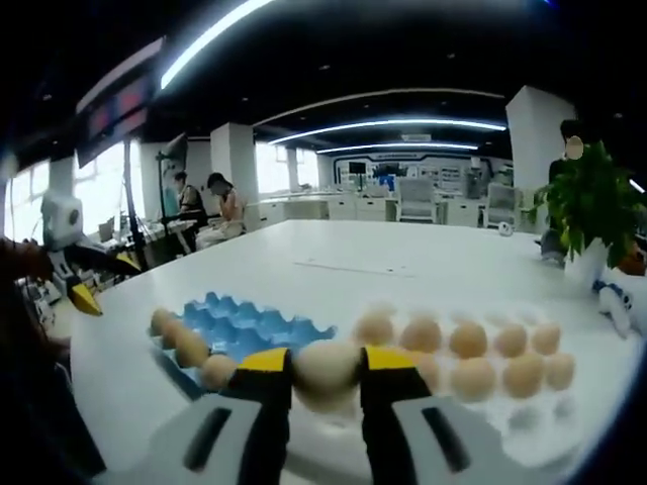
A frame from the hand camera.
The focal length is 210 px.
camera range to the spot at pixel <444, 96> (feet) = 9
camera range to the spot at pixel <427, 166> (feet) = 19
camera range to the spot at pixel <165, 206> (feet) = 5
